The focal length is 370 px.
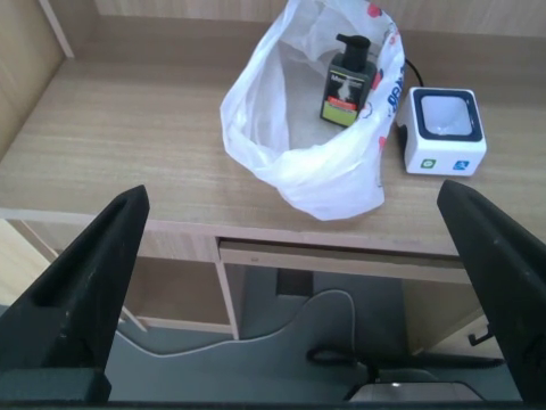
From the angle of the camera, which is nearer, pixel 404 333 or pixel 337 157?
pixel 337 157

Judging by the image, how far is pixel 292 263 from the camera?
590 millimetres

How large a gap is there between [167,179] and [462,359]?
99.9 cm

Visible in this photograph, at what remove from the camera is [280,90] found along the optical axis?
570 mm

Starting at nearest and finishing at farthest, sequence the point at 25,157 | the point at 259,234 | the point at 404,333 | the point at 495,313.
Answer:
the point at 495,313 < the point at 259,234 < the point at 25,157 < the point at 404,333

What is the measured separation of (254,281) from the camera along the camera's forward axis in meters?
1.187

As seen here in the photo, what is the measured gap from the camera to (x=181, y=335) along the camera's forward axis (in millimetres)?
1083

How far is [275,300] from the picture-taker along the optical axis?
1.153 meters

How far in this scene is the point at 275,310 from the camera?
1.136 metres

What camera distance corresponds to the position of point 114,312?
0.097m

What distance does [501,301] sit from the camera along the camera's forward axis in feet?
0.321

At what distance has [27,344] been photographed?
0.070 metres

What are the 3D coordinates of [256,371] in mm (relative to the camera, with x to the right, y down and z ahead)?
(-47, 461, 1036)

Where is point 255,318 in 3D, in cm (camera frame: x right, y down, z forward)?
(-5.5, 33.8, 111.9)

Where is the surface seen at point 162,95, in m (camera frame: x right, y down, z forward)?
(-0.183, -0.180, 0.619)

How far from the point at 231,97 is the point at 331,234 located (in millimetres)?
231

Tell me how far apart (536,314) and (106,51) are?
0.761 metres

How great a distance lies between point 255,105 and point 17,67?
0.373m

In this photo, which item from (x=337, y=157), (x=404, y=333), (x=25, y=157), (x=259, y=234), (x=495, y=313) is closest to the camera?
(x=495, y=313)

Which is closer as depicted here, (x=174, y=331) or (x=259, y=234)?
(x=259, y=234)

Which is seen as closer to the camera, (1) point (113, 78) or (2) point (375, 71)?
(2) point (375, 71)

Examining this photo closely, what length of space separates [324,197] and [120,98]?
0.386 metres

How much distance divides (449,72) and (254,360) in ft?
2.773
